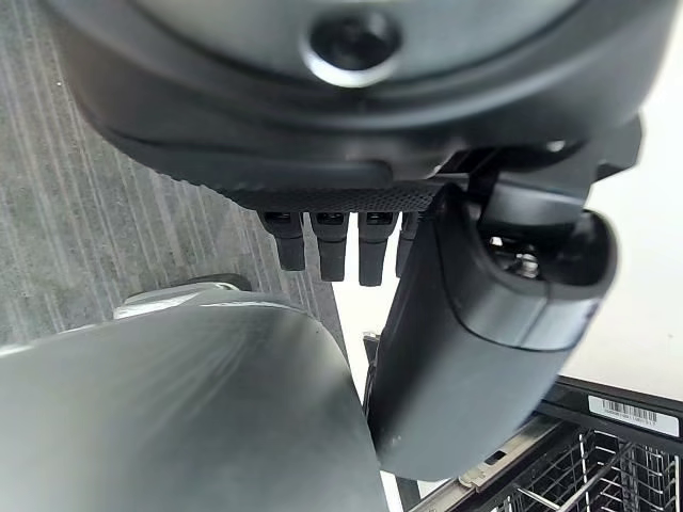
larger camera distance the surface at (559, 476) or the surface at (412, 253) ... The surface at (559, 476).
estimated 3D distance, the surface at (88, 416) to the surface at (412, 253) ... 7.6 cm.
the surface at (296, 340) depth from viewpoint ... 9.7 cm.
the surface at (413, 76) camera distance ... 4.7 cm.
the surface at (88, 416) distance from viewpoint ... 6.7 cm.
